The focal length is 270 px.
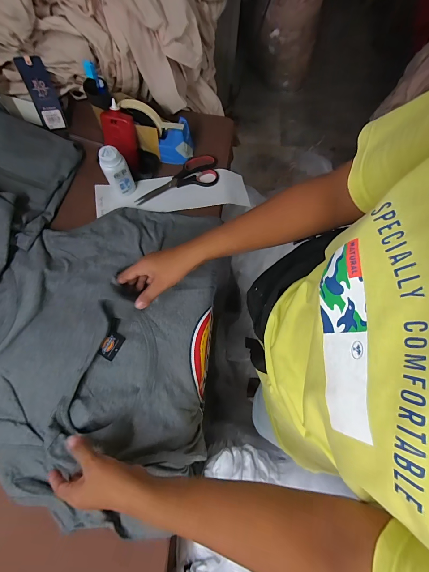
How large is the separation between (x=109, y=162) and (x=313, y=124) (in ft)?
4.893

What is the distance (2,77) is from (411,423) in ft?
2.663

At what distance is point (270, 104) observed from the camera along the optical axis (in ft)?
5.196

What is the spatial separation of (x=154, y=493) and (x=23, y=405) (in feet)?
0.834

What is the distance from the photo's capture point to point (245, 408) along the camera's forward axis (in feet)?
2.689

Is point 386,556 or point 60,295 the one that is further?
point 60,295

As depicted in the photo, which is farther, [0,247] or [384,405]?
[0,247]

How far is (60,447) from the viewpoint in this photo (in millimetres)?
389

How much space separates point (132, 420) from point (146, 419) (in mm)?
21

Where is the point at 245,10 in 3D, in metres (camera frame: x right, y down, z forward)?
(0.140, -1.256, 1.205)

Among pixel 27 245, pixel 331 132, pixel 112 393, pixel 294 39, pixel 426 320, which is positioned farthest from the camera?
pixel 331 132

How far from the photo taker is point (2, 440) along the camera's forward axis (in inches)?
16.12

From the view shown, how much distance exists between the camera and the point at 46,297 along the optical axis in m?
0.473

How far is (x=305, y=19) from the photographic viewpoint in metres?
1.288

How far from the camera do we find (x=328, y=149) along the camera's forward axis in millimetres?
1567

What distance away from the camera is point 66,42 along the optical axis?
0.452m

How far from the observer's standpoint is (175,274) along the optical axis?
0.399m

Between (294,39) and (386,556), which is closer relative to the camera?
(386,556)

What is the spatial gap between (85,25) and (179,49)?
15.8 cm

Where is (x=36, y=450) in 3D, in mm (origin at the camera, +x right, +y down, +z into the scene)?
(-264, 244, 408)

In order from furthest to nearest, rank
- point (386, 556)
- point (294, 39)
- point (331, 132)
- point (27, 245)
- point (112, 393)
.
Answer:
point (331, 132), point (294, 39), point (27, 245), point (112, 393), point (386, 556)

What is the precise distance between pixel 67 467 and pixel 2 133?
0.579 meters

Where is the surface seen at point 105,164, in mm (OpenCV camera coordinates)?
(-186, -208, 457)
